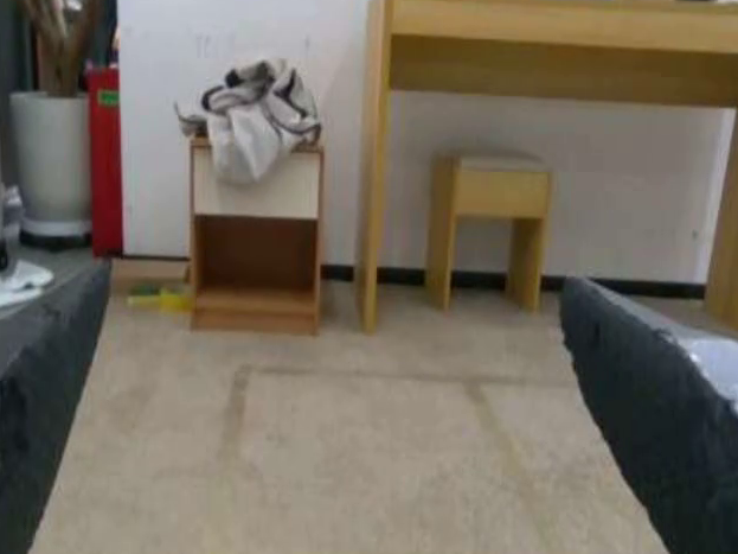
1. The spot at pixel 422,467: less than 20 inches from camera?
No
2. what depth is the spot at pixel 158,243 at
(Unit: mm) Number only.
2192
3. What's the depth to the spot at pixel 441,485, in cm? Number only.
118.8
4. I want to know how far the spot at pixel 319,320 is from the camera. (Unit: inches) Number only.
74.4
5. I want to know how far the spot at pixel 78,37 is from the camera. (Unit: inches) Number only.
90.5
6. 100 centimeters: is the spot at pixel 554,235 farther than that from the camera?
Yes
